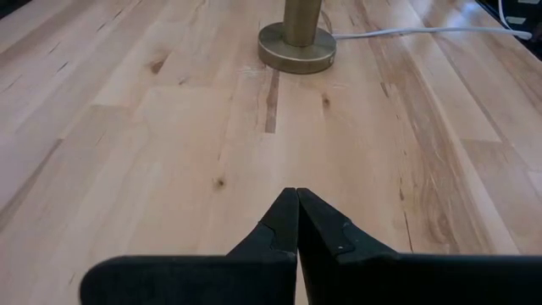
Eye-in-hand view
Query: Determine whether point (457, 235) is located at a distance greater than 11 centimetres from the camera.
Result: Yep
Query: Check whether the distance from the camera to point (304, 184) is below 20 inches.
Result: Yep
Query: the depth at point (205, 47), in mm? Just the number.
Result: 342
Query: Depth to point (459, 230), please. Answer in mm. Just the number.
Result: 211
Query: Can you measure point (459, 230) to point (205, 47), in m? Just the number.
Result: 0.327
